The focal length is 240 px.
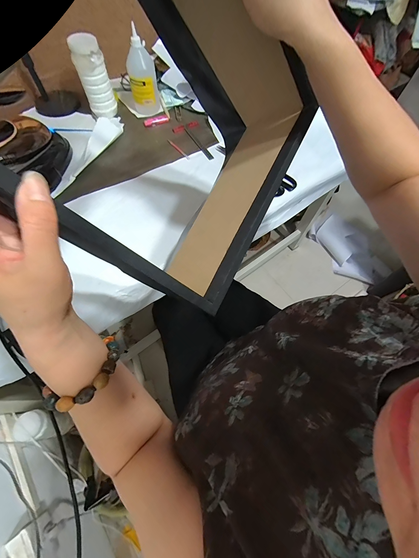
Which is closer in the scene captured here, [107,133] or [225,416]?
[225,416]

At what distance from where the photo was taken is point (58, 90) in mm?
767

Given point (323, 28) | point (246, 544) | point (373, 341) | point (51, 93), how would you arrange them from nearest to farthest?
1. point (246, 544)
2. point (373, 341)
3. point (323, 28)
4. point (51, 93)

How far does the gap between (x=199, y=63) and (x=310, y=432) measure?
493 mm

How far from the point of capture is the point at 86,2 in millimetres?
683

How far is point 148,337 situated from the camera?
112.2 cm

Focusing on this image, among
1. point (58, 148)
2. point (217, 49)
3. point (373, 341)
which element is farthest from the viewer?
point (58, 148)

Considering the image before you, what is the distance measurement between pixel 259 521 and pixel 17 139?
78.5cm

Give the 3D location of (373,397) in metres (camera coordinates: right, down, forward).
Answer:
(0.110, 0.079, 0.163)

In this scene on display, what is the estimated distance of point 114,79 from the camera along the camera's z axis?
2.749 ft

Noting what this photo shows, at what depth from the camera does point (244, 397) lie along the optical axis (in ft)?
0.82

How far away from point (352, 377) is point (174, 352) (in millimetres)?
523

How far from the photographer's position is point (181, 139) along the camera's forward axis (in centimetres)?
71.6

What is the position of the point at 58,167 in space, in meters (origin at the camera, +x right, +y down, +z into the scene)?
(-0.389, -0.288, 0.628)

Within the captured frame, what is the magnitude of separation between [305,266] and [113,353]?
4.111ft

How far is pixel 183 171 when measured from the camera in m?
0.66

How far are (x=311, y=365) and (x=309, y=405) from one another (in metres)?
0.04

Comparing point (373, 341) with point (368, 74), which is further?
point (368, 74)

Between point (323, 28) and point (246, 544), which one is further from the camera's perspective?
point (323, 28)

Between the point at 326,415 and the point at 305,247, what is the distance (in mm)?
1321

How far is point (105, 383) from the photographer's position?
233 mm

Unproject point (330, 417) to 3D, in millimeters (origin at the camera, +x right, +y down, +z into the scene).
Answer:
(89, 102, 179)

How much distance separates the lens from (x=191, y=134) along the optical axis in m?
0.73
